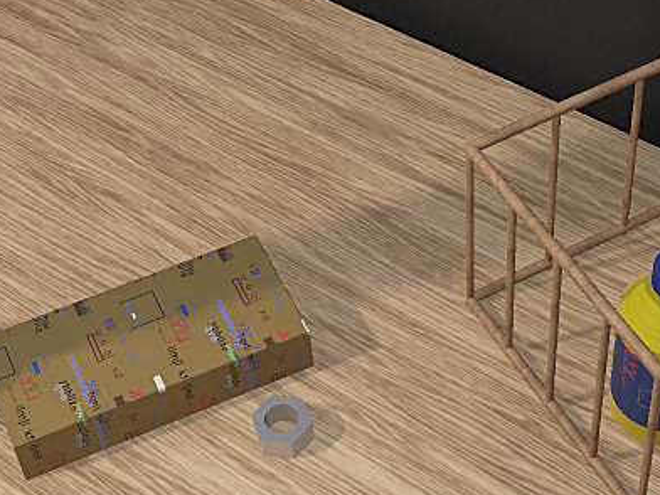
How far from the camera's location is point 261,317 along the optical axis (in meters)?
0.957

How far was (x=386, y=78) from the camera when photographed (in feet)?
3.733

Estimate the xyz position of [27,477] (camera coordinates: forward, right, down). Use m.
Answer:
(0.933, -0.178, 0.135)

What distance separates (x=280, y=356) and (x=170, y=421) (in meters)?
0.077

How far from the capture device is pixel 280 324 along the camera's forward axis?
0.952 metres

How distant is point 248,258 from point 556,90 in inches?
11.14

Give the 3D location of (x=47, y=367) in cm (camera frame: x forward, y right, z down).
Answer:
(94.2, -16.8, 7.2)

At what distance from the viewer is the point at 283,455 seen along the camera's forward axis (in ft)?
3.058

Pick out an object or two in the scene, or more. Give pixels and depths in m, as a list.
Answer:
- nut (283,413): 0.946 m
- box (143,356): 0.943 m

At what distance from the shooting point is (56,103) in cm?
114.3

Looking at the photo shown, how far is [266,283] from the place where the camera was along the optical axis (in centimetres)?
97.3

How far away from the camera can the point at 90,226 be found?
1.063m

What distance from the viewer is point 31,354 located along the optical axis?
3.116ft
